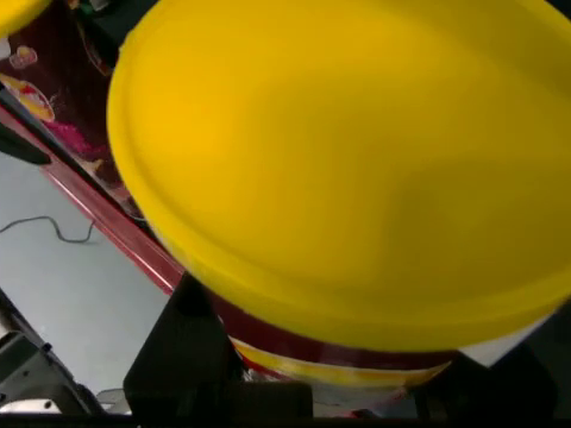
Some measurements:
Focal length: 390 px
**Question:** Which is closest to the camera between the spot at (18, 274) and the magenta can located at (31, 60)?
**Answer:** Looks like the magenta can located at (31, 60).

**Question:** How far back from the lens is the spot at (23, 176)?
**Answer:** Depth: 5.2ft.

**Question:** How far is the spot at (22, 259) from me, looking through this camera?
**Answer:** The depth is 4.7ft.

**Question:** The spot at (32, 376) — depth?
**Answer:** Estimated at 1.5ft.

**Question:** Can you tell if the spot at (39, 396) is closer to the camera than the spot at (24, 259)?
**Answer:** Yes.

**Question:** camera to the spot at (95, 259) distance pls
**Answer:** 4.5ft, roughly.

